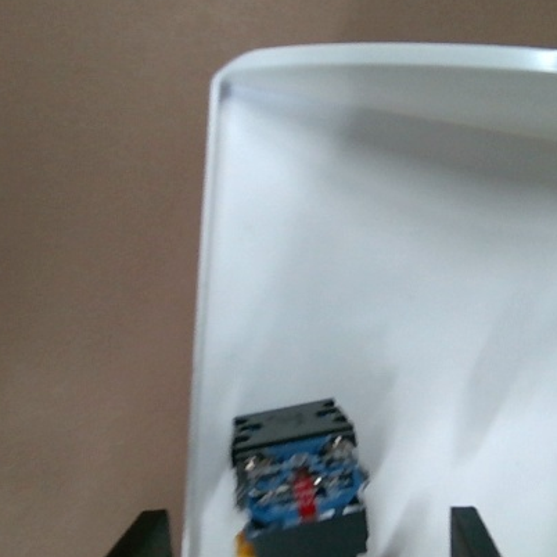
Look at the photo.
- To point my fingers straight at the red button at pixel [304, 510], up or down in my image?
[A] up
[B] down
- A
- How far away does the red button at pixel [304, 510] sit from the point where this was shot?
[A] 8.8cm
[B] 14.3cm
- B
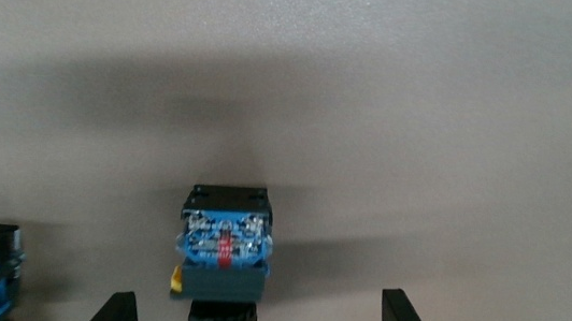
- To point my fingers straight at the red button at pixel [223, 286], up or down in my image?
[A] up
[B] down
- A
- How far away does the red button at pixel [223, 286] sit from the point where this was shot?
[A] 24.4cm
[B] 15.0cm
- B
